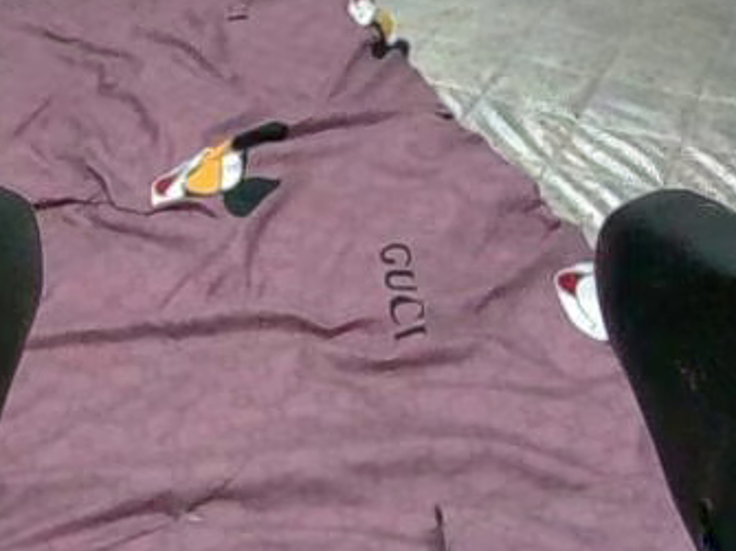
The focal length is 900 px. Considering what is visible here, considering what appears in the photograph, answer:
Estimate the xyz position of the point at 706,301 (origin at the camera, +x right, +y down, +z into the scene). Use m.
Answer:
(0.030, 0.002, 0.083)

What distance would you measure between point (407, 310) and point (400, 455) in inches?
4.48

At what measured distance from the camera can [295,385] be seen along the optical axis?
553 millimetres

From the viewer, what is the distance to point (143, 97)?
78.0cm

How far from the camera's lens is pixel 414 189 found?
700 millimetres

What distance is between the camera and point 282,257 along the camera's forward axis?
63.4 centimetres

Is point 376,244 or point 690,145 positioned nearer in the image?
point 376,244

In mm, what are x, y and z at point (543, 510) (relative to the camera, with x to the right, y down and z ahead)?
(90, 122, 496)

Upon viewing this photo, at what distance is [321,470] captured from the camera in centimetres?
50.5

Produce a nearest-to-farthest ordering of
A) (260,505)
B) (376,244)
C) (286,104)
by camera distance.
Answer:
(260,505)
(376,244)
(286,104)

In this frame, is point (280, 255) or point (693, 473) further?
point (280, 255)

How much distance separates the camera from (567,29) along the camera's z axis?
3.310 feet

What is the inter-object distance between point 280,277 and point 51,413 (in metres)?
0.178

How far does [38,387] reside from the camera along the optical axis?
1.762 feet

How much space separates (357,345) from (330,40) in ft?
1.324

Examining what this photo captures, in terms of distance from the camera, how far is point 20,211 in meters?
0.094

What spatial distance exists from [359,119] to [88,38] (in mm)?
295

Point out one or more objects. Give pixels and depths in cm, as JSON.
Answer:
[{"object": "quilt", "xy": [260, 251], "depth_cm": 63.7}]
